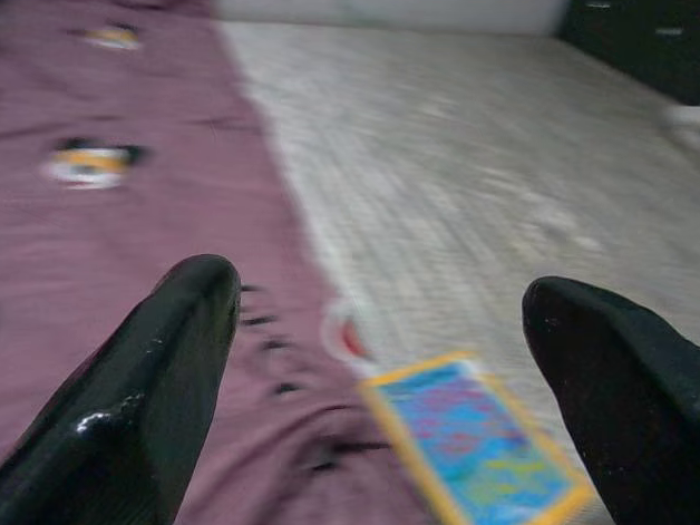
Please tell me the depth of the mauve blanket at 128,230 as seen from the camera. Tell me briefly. It's roughly 55.5 cm from the lens.
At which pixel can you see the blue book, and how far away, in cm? 475,450, 41.9 cm
